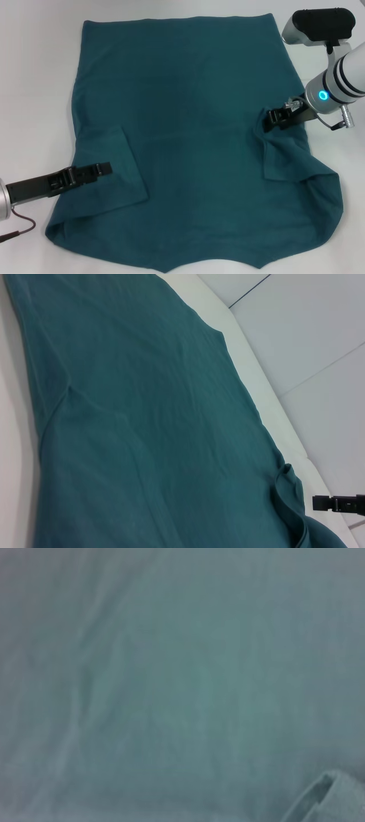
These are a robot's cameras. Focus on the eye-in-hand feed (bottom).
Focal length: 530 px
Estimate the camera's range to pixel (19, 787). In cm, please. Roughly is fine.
I'd estimate 27 cm.
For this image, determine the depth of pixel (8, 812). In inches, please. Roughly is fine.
It's 11 in away.
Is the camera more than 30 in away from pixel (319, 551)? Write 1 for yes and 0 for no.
0
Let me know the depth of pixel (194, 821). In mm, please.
Its depth is about 253 mm.
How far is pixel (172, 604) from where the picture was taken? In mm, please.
Roughly 316 mm.
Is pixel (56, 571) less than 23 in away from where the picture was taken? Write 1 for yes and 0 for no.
1
